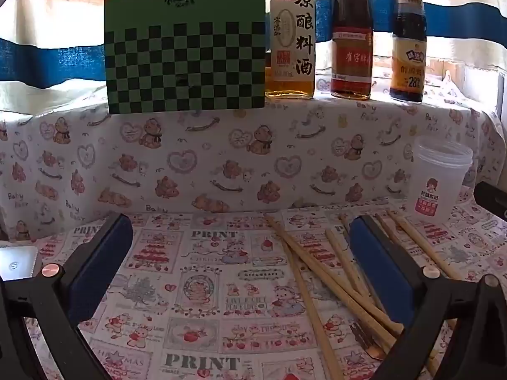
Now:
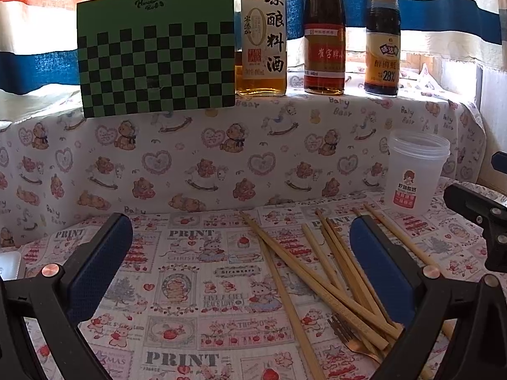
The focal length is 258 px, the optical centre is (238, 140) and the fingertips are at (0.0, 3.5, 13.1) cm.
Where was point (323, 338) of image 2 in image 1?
[345, 344]
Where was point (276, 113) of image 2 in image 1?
[304, 116]
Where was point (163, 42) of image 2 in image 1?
[193, 40]
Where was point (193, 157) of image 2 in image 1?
[219, 158]
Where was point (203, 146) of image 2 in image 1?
[230, 147]
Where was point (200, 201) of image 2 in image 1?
[224, 202]
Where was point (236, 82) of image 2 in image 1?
[266, 84]
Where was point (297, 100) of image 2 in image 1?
[325, 104]
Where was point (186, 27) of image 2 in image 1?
[217, 26]
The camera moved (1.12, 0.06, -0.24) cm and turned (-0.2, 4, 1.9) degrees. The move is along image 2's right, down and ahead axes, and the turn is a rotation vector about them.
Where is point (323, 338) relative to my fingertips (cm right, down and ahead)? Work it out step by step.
Same point in image 1: (345, 344)
Lens distortion: too large to triangulate
Estimated depth ≈ 14.5 cm
Right of the camera ≈ 6.5 cm
Down from the camera ≈ 15.1 cm
Offset = (right, down, depth) - fingertips = (6.5, 15.1, 14.5) - (0.0, 3.5, 13.1) = (6.5, 11.6, 1.4) cm
Between the fingers? no
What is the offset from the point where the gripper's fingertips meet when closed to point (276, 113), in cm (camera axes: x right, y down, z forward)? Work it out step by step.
Same point in image 1: (304, 116)
Lens distortion: small
Corrected for the turn = (304, 116) rotated by (0.2, -4, -1.9) degrees = (284, 114)
Disparity in x = 284 - 276 = 8 px, too small to triangulate
Estimated depth ≈ 31.2 cm
Right of the camera = (x - centre x) * depth / focal length = (276 - 238) * 31.2 / 258 = 4.6 cm
Down from the camera = (y - centre y) * depth / focal length = (113 - 140) * 31.2 / 258 = -3.3 cm
Offset = (right, down, depth) - fingertips = (4.6, -3.3, 31.2) - (0.0, 3.5, 13.1) = (4.6, -6.8, 18.1) cm
Between the fingers? no
